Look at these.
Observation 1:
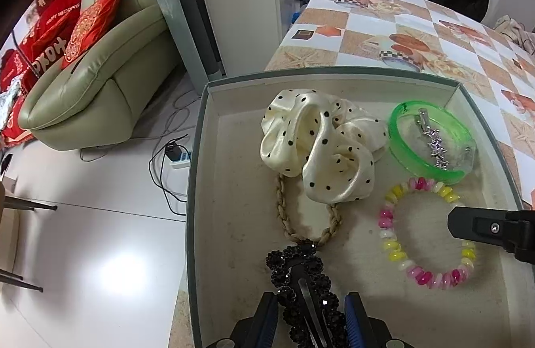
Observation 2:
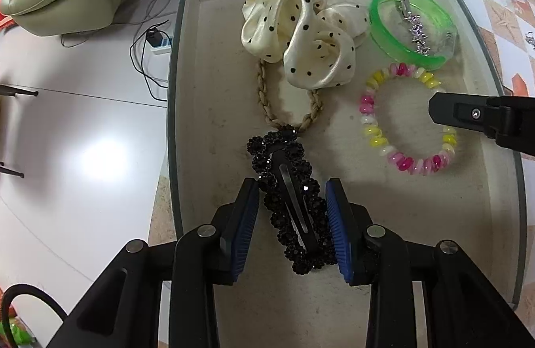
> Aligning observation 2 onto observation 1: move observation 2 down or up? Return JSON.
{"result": "down"}
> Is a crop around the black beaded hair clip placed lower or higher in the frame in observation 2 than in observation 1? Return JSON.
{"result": "higher"}
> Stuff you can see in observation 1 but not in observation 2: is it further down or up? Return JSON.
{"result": "up"}
